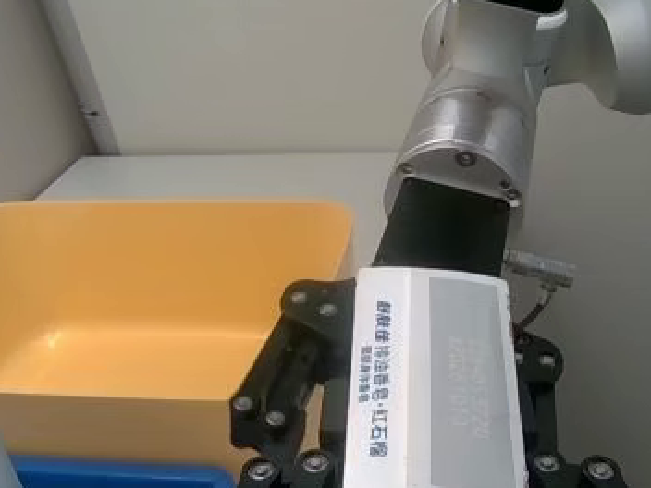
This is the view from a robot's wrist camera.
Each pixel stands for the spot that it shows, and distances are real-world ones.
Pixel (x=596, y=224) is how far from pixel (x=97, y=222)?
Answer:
The Euclidean distance from pixel (x=97, y=222) to pixel (x=596, y=224) measures 0.591 metres.
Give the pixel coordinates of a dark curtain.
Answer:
I can't see the dark curtain here.
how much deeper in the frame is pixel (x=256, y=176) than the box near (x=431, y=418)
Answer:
Relative to the camera, pixel (x=256, y=176) is deeper than the box near (x=431, y=418) by 0.696 metres.
